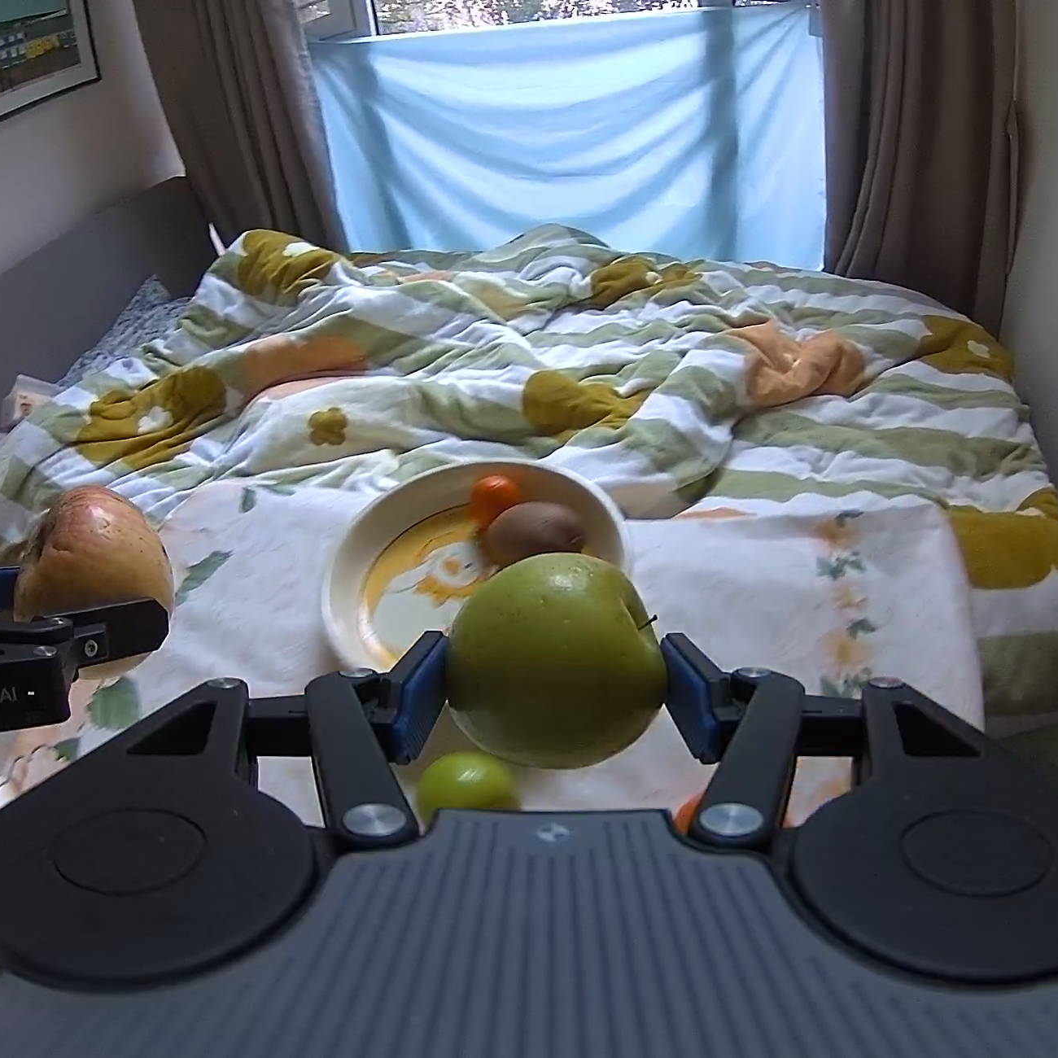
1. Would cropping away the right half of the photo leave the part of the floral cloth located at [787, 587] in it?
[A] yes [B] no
B
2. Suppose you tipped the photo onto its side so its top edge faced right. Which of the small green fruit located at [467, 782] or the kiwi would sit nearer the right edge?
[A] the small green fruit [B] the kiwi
B
